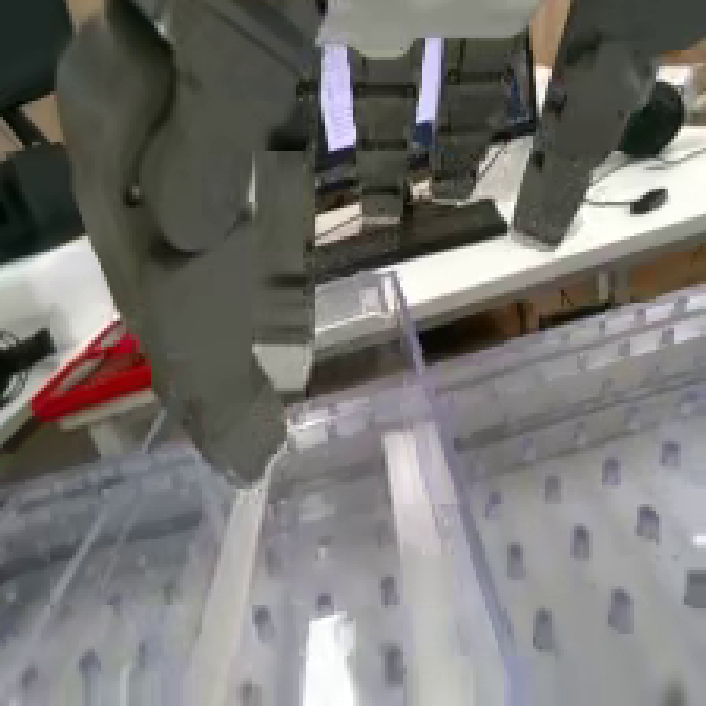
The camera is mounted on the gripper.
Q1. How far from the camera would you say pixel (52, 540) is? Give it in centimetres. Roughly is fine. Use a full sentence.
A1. In camera coordinates, pixel (52, 540) has a depth of 25 centimetres.

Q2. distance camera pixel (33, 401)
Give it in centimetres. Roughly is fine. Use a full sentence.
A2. The estimated depth of pixel (33, 401) from the camera is 58 centimetres.

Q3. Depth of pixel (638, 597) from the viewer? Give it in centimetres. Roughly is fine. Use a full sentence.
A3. Measured from the camera, pixel (638, 597) is 14 centimetres away.

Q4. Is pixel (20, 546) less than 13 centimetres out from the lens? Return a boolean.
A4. False

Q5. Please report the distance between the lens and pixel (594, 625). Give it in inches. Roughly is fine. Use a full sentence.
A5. From the lens, pixel (594, 625) is about 5 inches away.

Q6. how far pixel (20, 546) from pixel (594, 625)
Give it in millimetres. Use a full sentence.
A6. The Euclidean distance from pixel (20, 546) to pixel (594, 625) measures 297 millimetres.

